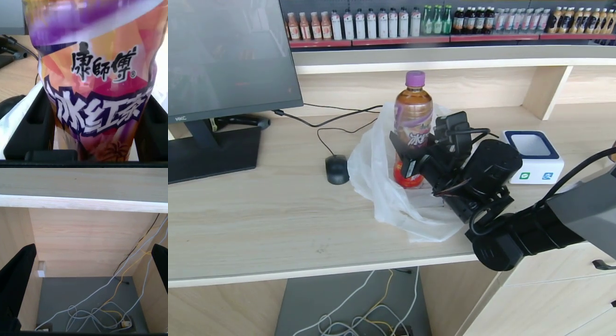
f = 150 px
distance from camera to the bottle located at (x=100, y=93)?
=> About 6.3 centimeters.
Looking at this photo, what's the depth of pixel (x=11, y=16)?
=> About 31.4 centimeters.
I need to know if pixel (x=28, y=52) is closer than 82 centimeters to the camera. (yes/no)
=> Yes.
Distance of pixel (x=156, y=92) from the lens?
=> About 23.3 centimeters.
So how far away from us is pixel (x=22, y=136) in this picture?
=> About 7.1 centimeters.
